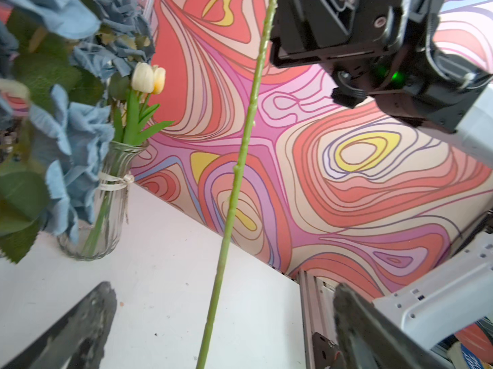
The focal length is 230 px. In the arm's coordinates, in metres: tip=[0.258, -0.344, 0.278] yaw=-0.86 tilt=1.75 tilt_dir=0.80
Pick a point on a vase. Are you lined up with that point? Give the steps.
Vase: at (98, 239)
Where the gripper would land if lowered vertically: below the picture
Error right in the picture: about -0.137 m
Error up in the picture: about 0.267 m
Picture right, in the arm's axes = (cos(yaw), sin(yaw)) = (cos(-0.86), sin(-0.86)) = (0.652, -0.758)
Picture up, in the arm's axes = (-sin(yaw), cos(yaw)) = (0.758, 0.652)
Move = error right * picture right + error up * picture up = -0.137 * (0.652, -0.758) + 0.267 * (0.758, 0.652) = (0.113, 0.278) m
Target = tip + move = (0.258, -0.344) + (0.113, 0.278) = (0.371, -0.066) m
Distance to move = sqrt(0.113^2 + 0.278^2) = 0.300 m
Lined up (within 0.02 m)? 0.300 >= 0.02, so no
